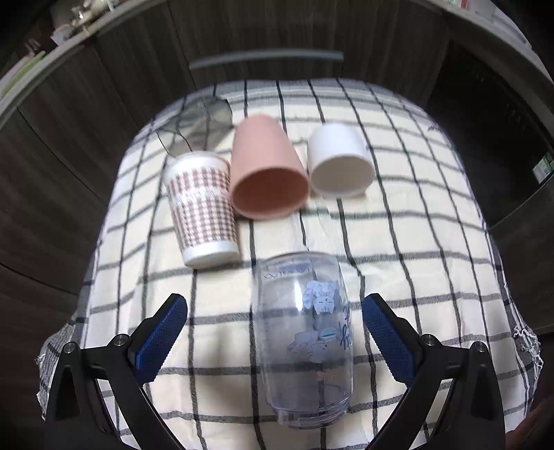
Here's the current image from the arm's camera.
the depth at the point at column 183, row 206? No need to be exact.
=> In camera coordinates, the point at column 183, row 206 has a depth of 7 inches.
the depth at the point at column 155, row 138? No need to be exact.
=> In camera coordinates, the point at column 155, row 138 has a depth of 12 inches.
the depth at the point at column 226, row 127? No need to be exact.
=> In camera coordinates, the point at column 226, row 127 has a depth of 11 inches.
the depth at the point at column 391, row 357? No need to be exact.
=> In camera coordinates, the point at column 391, row 357 has a depth of 3 inches.
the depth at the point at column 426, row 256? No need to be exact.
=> In camera coordinates, the point at column 426, row 256 has a depth of 8 inches.
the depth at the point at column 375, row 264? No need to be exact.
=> In camera coordinates, the point at column 375, row 264 has a depth of 8 inches.
